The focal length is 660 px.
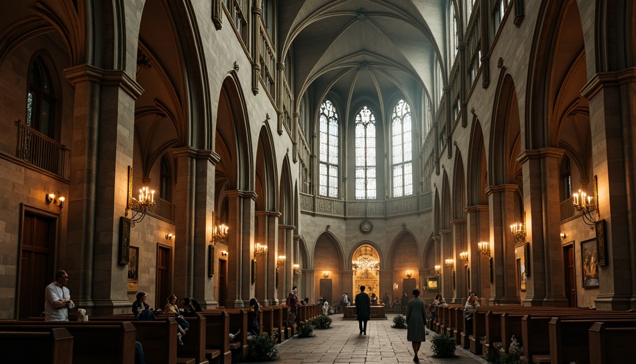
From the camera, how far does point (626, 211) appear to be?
9.94 meters

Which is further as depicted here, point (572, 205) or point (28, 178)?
point (572, 205)

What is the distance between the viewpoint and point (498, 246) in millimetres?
18863

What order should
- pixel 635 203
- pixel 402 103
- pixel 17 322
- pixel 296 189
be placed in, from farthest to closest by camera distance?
pixel 402 103
pixel 296 189
pixel 635 203
pixel 17 322

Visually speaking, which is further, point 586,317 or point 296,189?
point 296,189

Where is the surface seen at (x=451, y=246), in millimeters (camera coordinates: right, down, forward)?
(6261, 3023, 30909)

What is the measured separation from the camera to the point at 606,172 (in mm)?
10127

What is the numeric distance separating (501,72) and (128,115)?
10.8 meters

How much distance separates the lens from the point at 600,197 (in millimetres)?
10469

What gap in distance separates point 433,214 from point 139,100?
20818 millimetres

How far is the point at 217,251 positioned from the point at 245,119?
10726 millimetres

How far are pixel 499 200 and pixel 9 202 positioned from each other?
1247 cm

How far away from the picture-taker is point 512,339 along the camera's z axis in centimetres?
1006

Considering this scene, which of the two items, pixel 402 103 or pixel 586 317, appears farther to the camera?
pixel 402 103

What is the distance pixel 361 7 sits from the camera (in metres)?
31.9

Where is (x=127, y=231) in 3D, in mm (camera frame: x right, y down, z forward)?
(-2898, 745, 10341)

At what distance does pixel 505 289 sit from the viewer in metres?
18.5

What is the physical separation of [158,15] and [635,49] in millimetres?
9504

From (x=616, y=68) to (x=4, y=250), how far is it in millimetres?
12109

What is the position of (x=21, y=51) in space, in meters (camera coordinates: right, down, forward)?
(-6.58, -2.91, 15.07)

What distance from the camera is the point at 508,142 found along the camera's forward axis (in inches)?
784

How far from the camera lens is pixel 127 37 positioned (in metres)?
10.6

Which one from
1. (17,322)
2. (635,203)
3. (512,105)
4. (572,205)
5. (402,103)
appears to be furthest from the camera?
(402,103)
